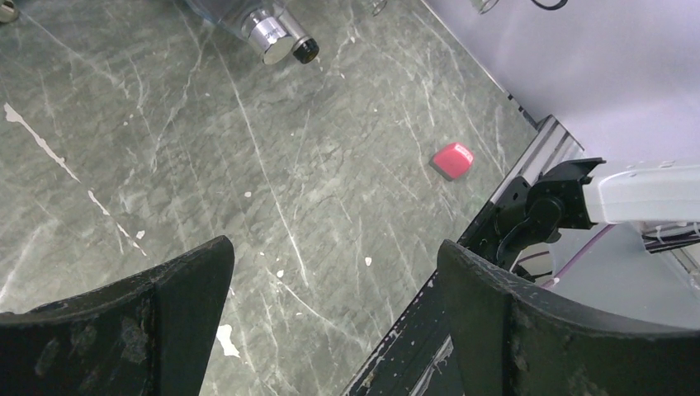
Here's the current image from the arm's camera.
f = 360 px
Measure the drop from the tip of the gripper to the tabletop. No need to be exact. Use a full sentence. To bring its tips level with the tabletop, the hand must descend 25 cm.
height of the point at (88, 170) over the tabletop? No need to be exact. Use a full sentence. Measured up from the tabletop, the point at (88, 170) is at 0 cm.
